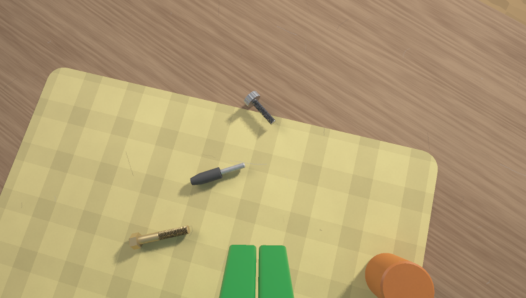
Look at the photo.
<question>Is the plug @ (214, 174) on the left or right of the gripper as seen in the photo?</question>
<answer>left</answer>
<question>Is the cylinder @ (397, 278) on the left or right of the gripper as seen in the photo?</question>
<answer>right</answer>
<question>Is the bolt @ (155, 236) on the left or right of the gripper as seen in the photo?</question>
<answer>left</answer>
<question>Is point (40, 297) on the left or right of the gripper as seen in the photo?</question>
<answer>left</answer>
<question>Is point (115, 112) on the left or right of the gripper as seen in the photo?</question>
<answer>left</answer>
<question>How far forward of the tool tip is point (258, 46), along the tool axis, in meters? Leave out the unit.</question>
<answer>0.14</answer>
